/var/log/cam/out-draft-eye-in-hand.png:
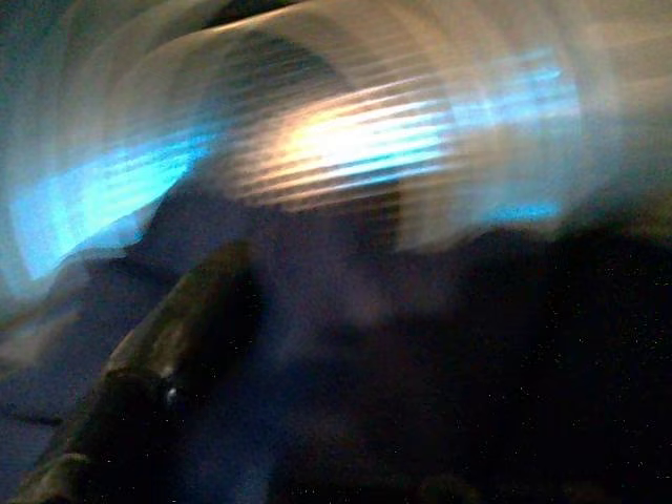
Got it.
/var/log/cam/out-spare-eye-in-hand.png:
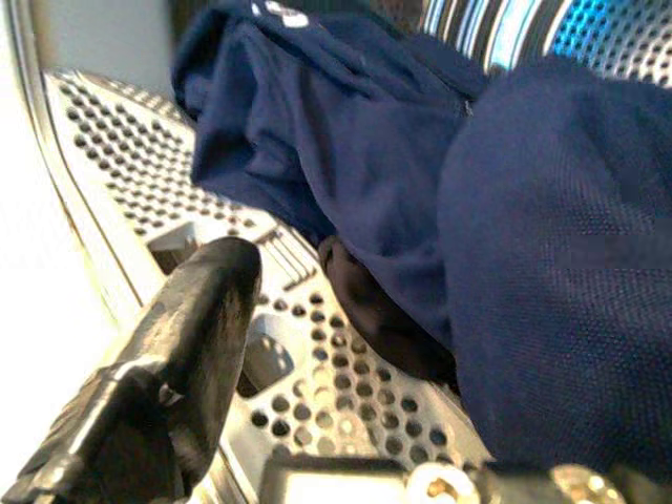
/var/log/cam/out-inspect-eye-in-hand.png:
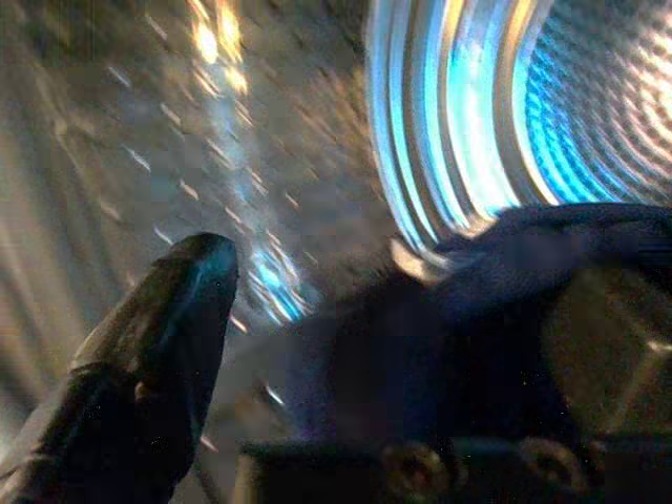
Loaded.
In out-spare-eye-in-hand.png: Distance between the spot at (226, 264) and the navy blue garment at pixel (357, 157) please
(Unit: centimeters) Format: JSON {"estimate_cm": 8.5}
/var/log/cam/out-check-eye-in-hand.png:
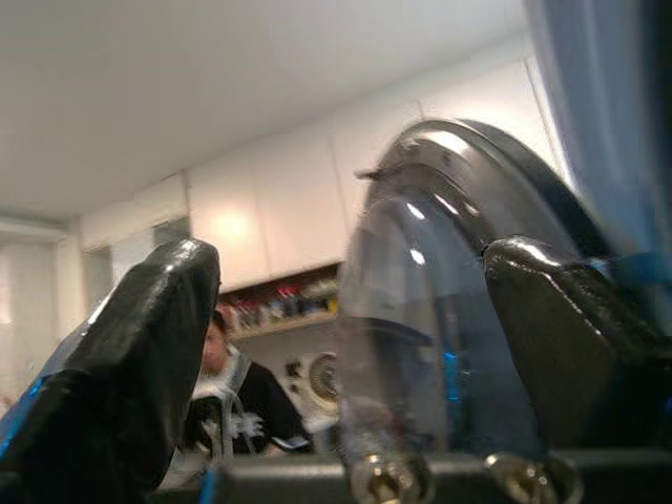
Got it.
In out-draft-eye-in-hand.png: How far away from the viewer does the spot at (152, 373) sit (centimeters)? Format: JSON {"estimate_cm": 6.3}
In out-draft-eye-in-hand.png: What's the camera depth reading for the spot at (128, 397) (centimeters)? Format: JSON {"estimate_cm": 6.1}
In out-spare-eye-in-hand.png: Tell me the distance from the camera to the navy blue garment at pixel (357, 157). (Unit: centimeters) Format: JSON {"estimate_cm": 15.2}
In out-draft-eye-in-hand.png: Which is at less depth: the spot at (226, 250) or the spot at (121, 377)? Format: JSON {"estimate": "spot at (121, 377)"}
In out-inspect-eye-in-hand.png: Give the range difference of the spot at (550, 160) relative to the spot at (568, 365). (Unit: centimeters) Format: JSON {"estimate_cm": 32.9}
